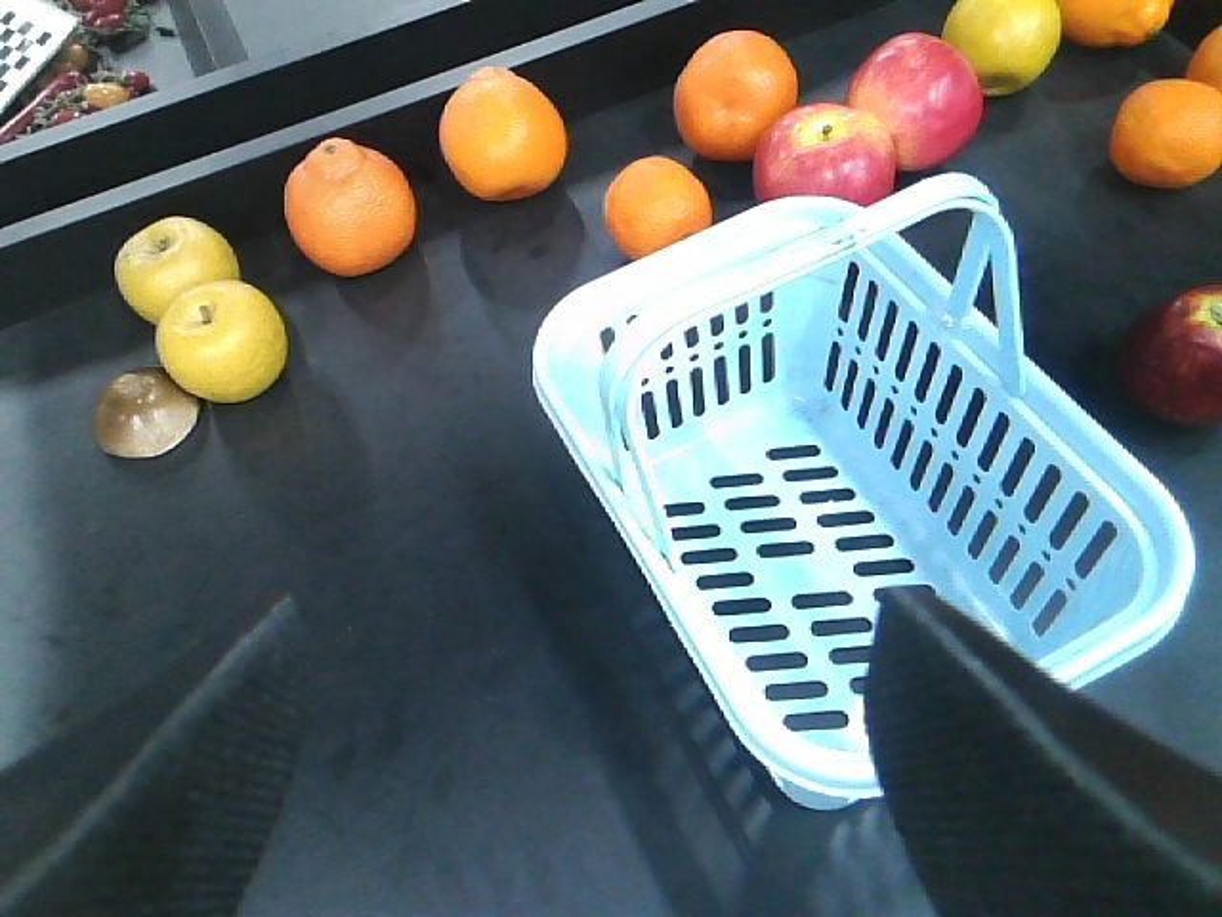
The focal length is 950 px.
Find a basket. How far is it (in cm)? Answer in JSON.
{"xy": [804, 421], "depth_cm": 59.5}
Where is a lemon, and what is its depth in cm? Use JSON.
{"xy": [1007, 39], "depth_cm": 69.0}
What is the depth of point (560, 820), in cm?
48.1
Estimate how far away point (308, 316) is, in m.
0.710
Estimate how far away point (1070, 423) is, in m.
0.412
